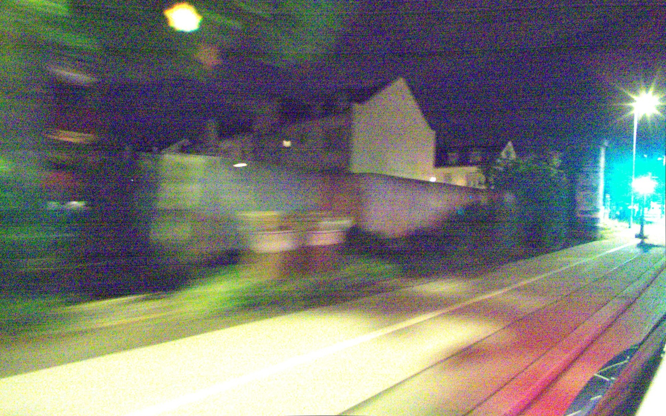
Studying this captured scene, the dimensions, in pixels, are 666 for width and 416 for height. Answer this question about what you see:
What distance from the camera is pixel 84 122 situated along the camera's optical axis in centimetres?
1410

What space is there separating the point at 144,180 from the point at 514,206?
10153 mm

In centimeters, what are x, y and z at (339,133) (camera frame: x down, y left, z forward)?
(-451, -72, 2309)

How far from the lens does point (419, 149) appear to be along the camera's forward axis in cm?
2708

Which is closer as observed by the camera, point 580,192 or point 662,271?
point 662,271

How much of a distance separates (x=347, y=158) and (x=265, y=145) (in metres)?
9.26

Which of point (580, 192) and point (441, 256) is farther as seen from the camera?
point (580, 192)

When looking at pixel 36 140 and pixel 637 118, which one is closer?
pixel 36 140

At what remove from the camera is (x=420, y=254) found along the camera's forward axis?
23.7 ft

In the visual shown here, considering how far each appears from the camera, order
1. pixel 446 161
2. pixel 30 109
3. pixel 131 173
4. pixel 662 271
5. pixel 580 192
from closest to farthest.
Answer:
pixel 131 173, pixel 662 271, pixel 30 109, pixel 580 192, pixel 446 161

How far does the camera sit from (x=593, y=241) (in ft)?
43.8

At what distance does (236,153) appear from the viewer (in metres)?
32.8

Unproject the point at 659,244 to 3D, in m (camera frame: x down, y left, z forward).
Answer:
(1.48, -12.56, 13.08)

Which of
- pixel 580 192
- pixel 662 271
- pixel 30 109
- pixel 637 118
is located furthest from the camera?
pixel 637 118

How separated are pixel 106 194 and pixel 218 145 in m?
30.4

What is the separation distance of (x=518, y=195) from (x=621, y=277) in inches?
144

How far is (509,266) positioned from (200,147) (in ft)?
122

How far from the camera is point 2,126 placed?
1070cm

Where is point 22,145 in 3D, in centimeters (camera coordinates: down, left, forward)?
(-181, 981, 1103)

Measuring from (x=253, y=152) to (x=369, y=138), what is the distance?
480 inches

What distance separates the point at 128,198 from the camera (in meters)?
6.99

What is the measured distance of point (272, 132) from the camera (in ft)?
92.7

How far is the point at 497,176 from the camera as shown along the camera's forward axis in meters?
20.4
